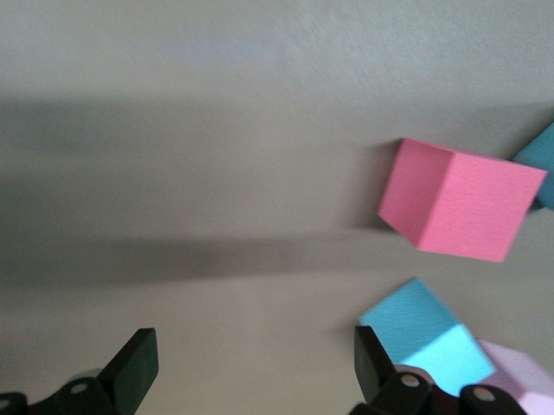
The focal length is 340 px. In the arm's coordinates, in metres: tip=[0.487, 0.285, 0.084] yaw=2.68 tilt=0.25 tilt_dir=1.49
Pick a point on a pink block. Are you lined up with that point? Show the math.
Pink block: pixel (456, 202)
Spot straight below the gripper: (251, 248)
Error right in the image ≈ 0.115 m
Error up in the image ≈ 0.049 m
Image right, in the arm's axes = (cos(yaw), sin(yaw)) = (cos(2.68), sin(2.68)) = (-0.895, 0.445)
Image up, in the arm's axes = (-sin(yaw), cos(yaw)) = (-0.445, -0.895)
Move = error right × image right + error up × image up = 0.115 × (-0.895, 0.445) + 0.049 × (-0.445, -0.895) = (-0.125, 0.007) m
New position = tip + move = (0.487, 0.285) + (-0.125, 0.007) = (0.362, 0.292) m
Length of the move = √((-0.125)² + 0.007²) = 0.125 m
Lined up (within 0.02 m)? 0.125 ≥ 0.02, so no
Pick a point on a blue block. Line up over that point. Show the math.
Blue block: pixel (418, 330)
Spot straight below the gripper: (251, 248)
Error right in the image ≈ 0.116 m
Error up in the image ≈ -0.054 m
Image right, in the arm's axes = (cos(yaw), sin(yaw)) = (cos(2.68), sin(2.68)) = (-0.895, 0.445)
Image up, in the arm's axes = (-sin(yaw), cos(yaw)) = (-0.445, -0.895)
Move = error right × image right + error up × image up = 0.116 × (-0.895, 0.445) + (-0.054) × (-0.445, -0.895) = (-0.080, 0.100) m
New position = tip + move = (0.487, 0.285) + (-0.080, 0.100) = (0.407, 0.385) m
Length of the move = √((-0.080)² + 0.100²) = 0.128 m
Lined up already (within 0.02 m)? 0.128 ≥ 0.02, so no
